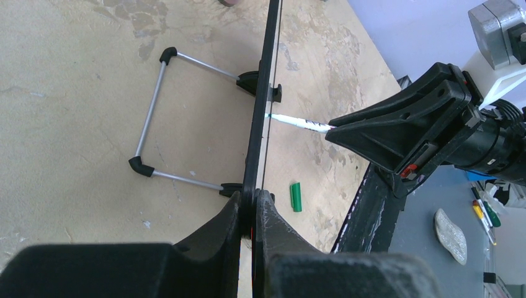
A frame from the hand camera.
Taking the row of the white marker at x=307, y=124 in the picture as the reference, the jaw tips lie below it.
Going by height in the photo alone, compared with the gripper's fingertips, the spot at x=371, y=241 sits lower.
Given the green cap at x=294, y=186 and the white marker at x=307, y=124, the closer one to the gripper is the white marker.
